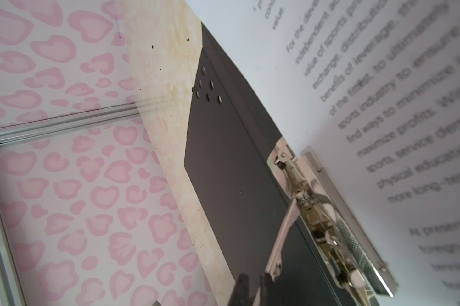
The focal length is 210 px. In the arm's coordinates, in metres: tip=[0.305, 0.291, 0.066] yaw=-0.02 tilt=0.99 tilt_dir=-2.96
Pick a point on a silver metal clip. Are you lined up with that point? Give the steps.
Silver metal clip: pixel (329, 224)
Where the gripper would land if it went straight down: (319, 235)
Error right in the picture ≈ 0.003 m
Error up in the picture ≈ 0.011 m
Picture right, in the arm's axes = (cos(yaw), sin(yaw)) = (cos(-0.02), sin(-0.02)) = (1.000, -0.020)
Picture up, in the arm's axes = (-sin(yaw), cos(yaw)) = (0.020, 1.000)
Move = error right · picture right + error up · picture up = 0.003 · (1.000, -0.020) + 0.011 · (0.020, 1.000) = (0.003, 0.011) m
Target = tip + move = (0.305, 0.291) + (0.003, 0.011) = (0.308, 0.302) m
Length of the move = √(0.003² + 0.011²) = 0.011 m
Lined up (within 0.02 m)? 0.011 < 0.02, so yes
